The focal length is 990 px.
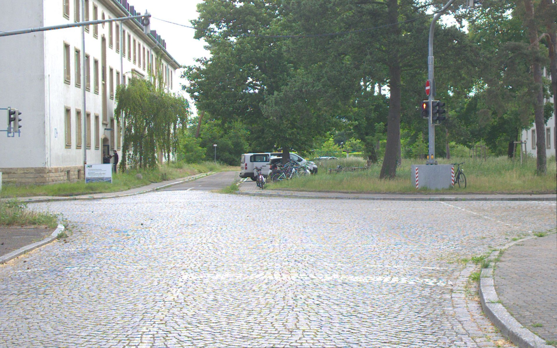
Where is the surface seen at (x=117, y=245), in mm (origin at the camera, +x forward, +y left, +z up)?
(17675, 2836, -1322)

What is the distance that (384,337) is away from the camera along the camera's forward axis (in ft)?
28.2

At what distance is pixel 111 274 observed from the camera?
13241 millimetres

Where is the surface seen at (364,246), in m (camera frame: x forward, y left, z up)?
(16.88, -1.50, -1.28)

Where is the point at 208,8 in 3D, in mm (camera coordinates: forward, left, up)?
(56429, 3862, 9146)

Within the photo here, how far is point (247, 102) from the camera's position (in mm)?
56850

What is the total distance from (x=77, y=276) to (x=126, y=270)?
813mm

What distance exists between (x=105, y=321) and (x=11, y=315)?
129 cm

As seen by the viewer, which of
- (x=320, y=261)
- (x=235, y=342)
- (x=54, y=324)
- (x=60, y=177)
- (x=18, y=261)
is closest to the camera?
(x=235, y=342)

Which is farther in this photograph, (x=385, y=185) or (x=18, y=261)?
(x=385, y=185)

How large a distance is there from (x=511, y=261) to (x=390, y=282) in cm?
255

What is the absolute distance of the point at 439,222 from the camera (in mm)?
22727

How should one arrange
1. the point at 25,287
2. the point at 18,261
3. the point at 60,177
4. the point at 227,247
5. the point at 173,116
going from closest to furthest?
the point at 25,287
the point at 18,261
the point at 227,247
the point at 60,177
the point at 173,116

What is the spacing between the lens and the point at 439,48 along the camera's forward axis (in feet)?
123

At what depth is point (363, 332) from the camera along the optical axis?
8.77 meters

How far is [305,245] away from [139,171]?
149ft

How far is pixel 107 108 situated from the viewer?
63236 millimetres

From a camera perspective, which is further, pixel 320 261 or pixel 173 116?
pixel 173 116

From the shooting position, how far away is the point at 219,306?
1006cm

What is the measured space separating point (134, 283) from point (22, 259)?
418 centimetres

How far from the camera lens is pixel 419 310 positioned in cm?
1015

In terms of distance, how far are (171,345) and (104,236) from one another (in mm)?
12001

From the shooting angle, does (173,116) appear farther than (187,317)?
Yes
